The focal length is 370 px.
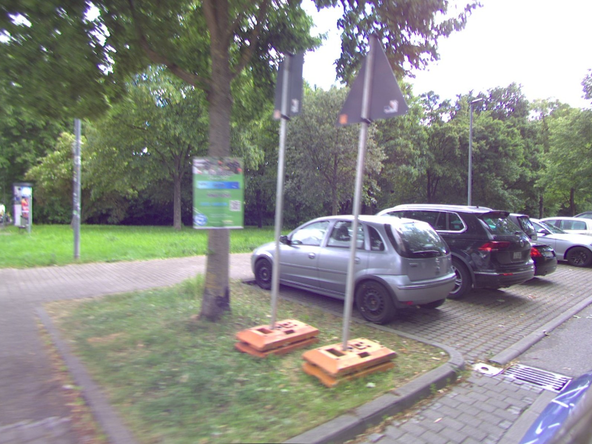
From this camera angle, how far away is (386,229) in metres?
5.23

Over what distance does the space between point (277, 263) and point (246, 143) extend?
18.8 m

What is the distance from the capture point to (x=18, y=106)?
4.60 metres

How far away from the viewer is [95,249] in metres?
9.21

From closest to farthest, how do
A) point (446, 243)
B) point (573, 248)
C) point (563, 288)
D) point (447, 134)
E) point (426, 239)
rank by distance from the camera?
1. point (446, 243)
2. point (426, 239)
3. point (563, 288)
4. point (573, 248)
5. point (447, 134)

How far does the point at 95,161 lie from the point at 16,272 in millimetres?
17030

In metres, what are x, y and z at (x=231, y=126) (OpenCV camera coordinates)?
(-0.80, -1.13, 4.47)

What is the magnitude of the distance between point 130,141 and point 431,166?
79.8 feet

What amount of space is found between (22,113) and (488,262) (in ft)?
26.2

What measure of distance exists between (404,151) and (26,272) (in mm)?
26970

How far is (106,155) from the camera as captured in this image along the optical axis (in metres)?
21.6

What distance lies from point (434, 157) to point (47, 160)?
3053 cm

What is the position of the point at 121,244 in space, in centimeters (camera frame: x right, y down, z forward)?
(-498, 61, 1017)

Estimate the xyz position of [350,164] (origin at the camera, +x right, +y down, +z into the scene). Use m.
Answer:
(2.67, -2.73, 18.32)

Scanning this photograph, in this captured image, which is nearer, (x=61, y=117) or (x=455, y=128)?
(x=61, y=117)

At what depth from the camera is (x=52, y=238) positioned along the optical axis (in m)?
11.6

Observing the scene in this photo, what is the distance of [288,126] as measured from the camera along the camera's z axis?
150 inches

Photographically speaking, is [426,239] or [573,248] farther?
[573,248]

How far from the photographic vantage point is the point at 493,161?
33065 millimetres

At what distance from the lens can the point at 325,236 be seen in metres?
5.94

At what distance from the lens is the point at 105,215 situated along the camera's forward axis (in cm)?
3965

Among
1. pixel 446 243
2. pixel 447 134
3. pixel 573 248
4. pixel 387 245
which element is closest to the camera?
pixel 387 245
